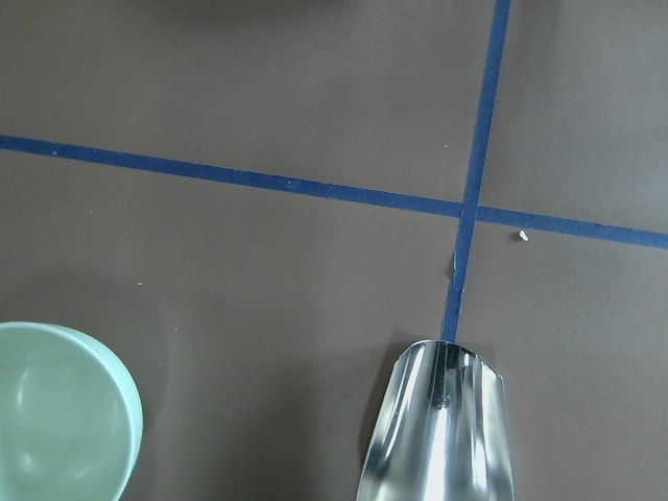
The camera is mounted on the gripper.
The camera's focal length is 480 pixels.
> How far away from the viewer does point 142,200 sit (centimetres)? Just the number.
33.4
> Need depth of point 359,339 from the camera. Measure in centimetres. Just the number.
33.0
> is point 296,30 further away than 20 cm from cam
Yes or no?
Yes.
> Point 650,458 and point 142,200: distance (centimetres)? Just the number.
38.9
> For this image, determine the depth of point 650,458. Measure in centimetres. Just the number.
32.5
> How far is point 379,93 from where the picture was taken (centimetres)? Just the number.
32.7
